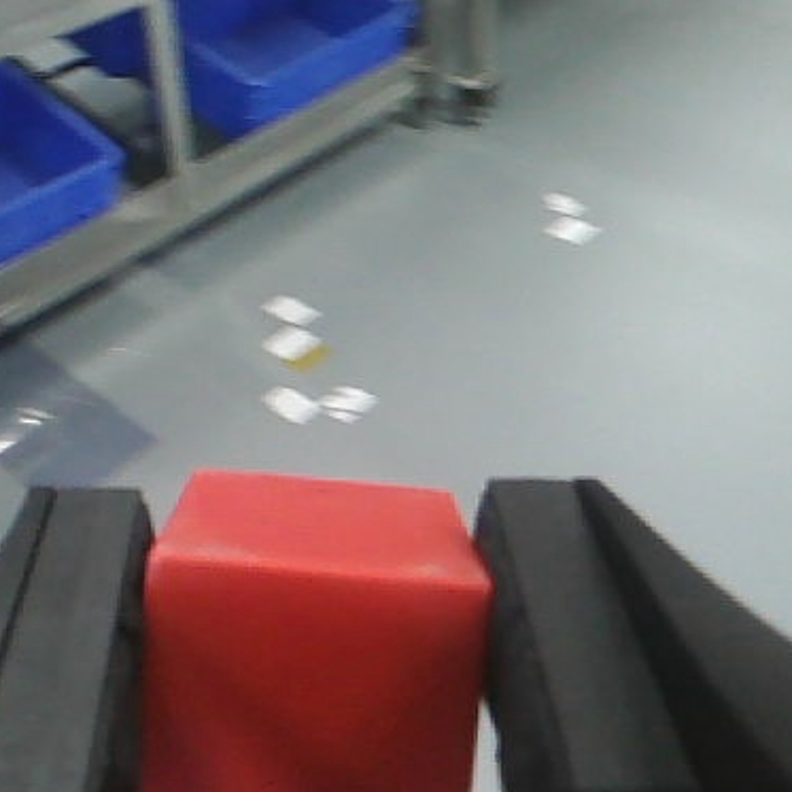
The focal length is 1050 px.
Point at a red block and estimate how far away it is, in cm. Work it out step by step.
Pixel: (319, 604)
Edges: (147, 642), (482, 654)
Span in pixels = √((482 - 147)² + (654 - 642)²) = 335 px
Physical span ≈ 3.3 cm
Distance = focal length · physical span / span in pixels = 1050 · 3.3 / 335 = 10.3 cm
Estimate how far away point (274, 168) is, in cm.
189.6
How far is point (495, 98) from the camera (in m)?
2.134
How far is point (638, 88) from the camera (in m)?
2.142
